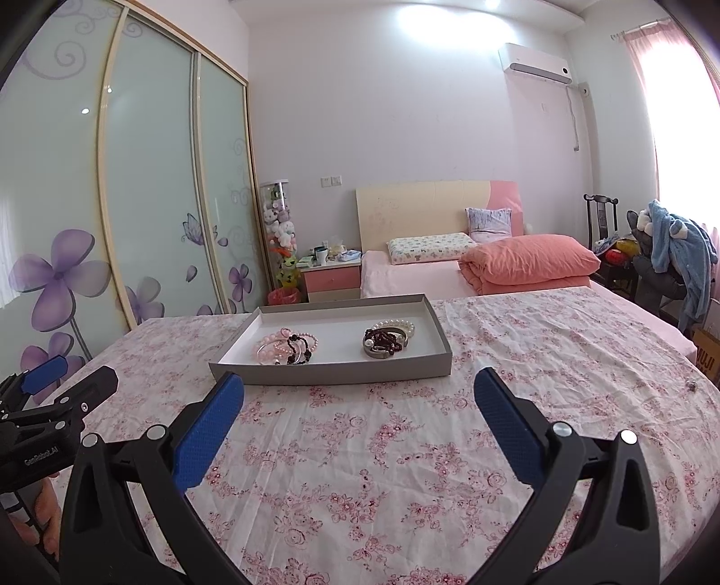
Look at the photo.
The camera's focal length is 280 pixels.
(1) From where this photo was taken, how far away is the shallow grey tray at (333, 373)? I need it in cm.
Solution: 32
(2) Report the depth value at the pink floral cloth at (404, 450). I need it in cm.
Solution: 22
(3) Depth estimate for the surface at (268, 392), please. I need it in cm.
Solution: 32
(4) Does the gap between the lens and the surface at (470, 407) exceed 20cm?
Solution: yes
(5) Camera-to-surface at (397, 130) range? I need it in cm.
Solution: 204
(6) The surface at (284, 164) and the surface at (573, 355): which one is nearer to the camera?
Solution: surface at (573, 355)
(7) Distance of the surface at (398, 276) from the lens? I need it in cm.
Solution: 167
